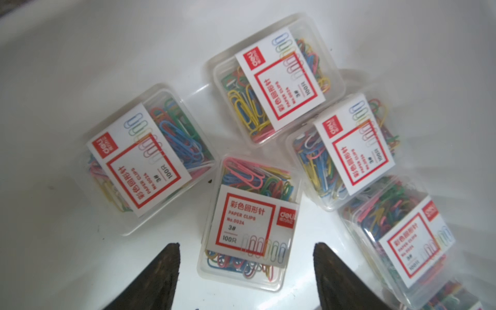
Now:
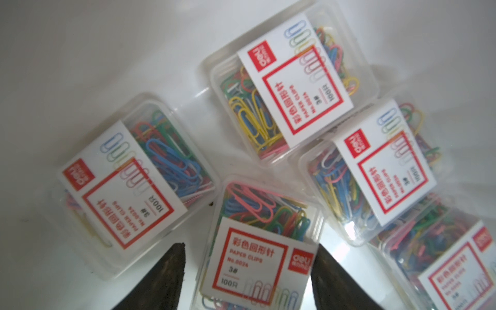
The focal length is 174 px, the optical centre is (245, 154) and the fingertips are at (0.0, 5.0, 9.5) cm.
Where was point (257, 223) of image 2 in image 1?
[250, 190]
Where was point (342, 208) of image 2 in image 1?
[320, 182]
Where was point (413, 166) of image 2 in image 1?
[376, 148]
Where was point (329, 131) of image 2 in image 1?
[312, 117]
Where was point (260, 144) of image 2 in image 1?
[252, 129]
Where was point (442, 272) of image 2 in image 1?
[398, 236]
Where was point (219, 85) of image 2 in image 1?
[220, 81]
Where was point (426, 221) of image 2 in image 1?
[386, 196]
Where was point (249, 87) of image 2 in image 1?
[244, 83]
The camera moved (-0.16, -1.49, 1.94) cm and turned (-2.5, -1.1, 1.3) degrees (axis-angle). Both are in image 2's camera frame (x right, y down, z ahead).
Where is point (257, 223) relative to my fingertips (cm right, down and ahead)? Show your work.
Same point in image 1: (250, 190)
Lens distortion: small
Corrected for the turn = (250, 190) rotated by (2.5, 1.1, -1.3) degrees = (254, 182)
Disparity in y = 182 - 223 = -41 px
Pixels from centre = 182 - 154 = 28 px
Depth = (focal length × move down - pixels from centre × move ahead) / disparity = (174 × (-1.49) - 28 × 1.94) / (-41) = (-259.26 - 54.32) / (-41) = -313.58 / (-41) = 7.6 cm
Right of the camera ≈ 0.5 cm
Down from the camera ≈ 2.8 cm
From the fingertips = (right, down, depth) - fingertips = (0.5, 2.8, 7.6) - (0.0, 5.0, 9.5) = (0.5, -2.2, -1.9) cm
Would the fingertips close on that exact spot? no
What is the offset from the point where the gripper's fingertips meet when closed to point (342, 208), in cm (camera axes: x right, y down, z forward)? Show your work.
Same point in image 1: (320, 182)
Lens distortion: small
Corrected for the turn = (320, 182) rotated by (2.5, 1.1, -1.3) degrees = (324, 173)
Disparity in y = 173 - 208 = -35 px
Pixels from centre = 173 - 154 = 19 px
Depth = (focal length × move down - pixels from centre × move ahead) / disparity = (174 × (-1.49) - 19 × 1.94) / (-35) = (-259.26 - 36.86) / (-35) = -296.12 / (-35) = 8.5 cm
Right of the camera ≈ 4.7 cm
Down from the camera ≈ 2.4 cm
From the fingertips = (right, down, depth) - fingertips = (4.7, 2.4, 8.5) - (0.0, 5.0, 9.5) = (4.7, -2.6, -1.0) cm
Would the fingertips close on that exact spot? no
